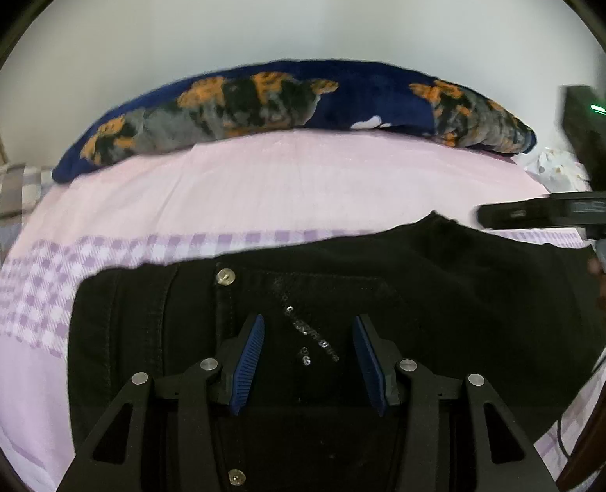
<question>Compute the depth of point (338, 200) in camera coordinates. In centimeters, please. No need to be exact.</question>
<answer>Around 25 cm</answer>
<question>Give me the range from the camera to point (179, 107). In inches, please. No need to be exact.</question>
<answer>Around 11 in</answer>
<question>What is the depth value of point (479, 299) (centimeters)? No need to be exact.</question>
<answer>Around 14 cm</answer>
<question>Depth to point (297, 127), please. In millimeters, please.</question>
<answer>Around 351 mm</answer>
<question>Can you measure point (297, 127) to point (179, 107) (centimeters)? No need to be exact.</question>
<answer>Around 19 cm</answer>
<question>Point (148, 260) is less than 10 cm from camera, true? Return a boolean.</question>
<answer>False</answer>
